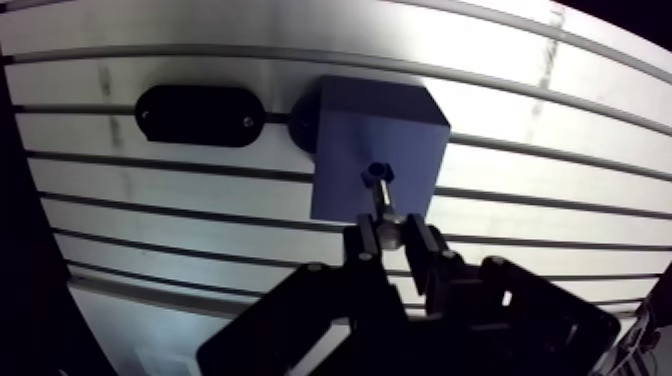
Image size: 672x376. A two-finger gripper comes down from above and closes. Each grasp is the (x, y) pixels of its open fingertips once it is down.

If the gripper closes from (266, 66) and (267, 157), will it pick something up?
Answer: No

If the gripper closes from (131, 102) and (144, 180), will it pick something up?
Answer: No

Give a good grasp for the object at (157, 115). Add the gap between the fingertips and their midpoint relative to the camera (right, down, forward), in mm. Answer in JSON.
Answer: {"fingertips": [[172, 58], [185, 159]], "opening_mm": 85, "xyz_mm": [-110, -61, 276]}

